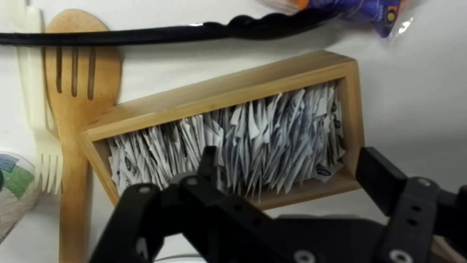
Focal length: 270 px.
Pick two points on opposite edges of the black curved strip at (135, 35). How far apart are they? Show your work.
Physical span ≈ 20.5 cm
Opposite edges: (18, 45), (324, 21)
Span in pixels = sqrt((324 - 18)^2 + (45 - 21)^2) = 307 px
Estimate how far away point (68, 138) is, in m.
0.224
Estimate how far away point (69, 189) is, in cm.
24.4
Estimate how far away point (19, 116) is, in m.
0.223
